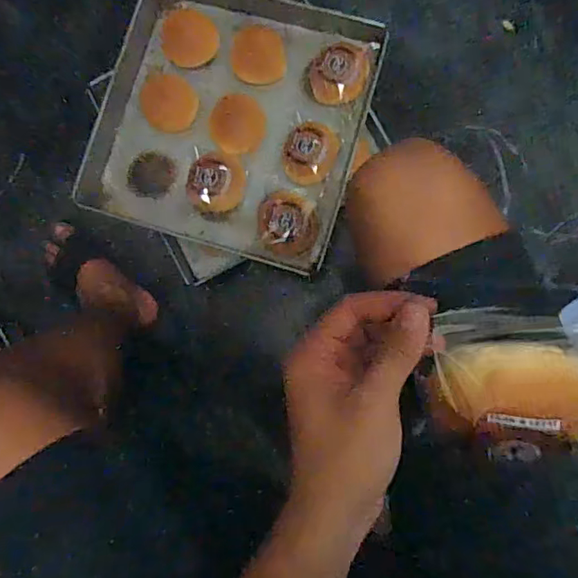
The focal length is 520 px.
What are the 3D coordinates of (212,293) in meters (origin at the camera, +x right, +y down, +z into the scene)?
(-0.140, 0.007, 0.952)

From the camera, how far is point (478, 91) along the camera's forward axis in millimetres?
947

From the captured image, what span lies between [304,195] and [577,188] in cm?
46.8

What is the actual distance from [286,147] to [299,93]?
0.403ft

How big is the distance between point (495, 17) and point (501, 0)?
28 mm

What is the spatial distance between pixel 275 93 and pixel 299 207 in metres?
0.24

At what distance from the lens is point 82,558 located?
2.858 ft

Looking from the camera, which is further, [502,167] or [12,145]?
[502,167]

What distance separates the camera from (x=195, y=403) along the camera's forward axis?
0.94 metres

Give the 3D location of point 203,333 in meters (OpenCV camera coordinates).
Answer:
(-0.156, 0.079, 0.946)

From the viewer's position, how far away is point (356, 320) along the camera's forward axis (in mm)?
306

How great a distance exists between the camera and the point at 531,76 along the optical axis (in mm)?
883

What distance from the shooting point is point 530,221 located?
935mm

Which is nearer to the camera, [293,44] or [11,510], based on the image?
[11,510]

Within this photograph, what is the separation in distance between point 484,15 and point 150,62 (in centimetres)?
60.4

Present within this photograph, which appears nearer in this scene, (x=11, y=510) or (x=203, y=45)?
(x=11, y=510)

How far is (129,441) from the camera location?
903mm

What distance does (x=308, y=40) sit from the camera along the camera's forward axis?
903 millimetres

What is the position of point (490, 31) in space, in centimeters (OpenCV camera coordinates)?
(36.3, -46.6, 90.3)

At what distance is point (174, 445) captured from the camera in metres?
0.93

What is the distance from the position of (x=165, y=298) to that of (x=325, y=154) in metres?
0.38
